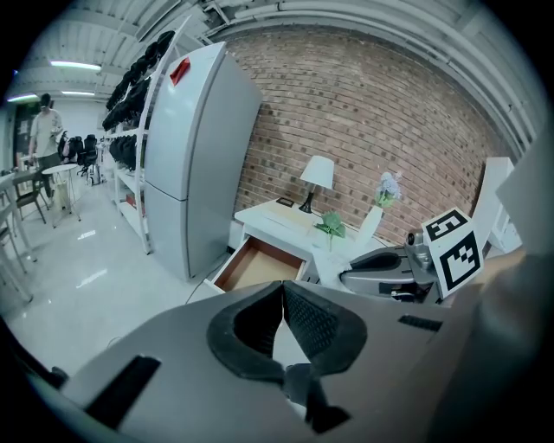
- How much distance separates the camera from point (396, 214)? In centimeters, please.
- 80.7 cm
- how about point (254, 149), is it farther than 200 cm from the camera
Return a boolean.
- false
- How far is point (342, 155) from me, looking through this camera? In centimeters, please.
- 83.5 cm
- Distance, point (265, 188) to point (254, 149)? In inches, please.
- 13.7 in
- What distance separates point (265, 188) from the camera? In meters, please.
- 1.079 m
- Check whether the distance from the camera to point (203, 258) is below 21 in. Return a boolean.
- false
